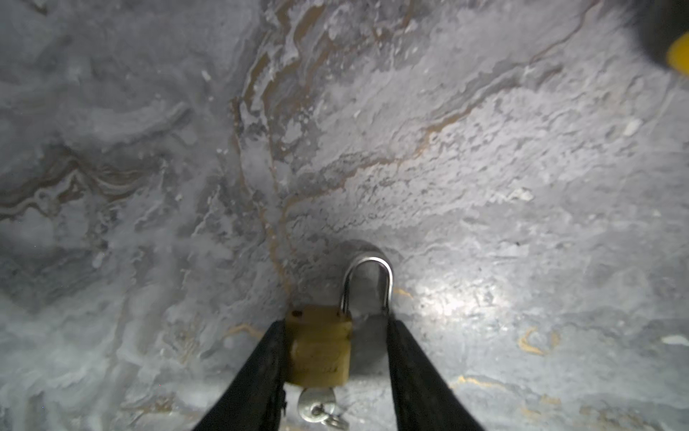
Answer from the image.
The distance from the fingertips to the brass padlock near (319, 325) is 0.5 in.
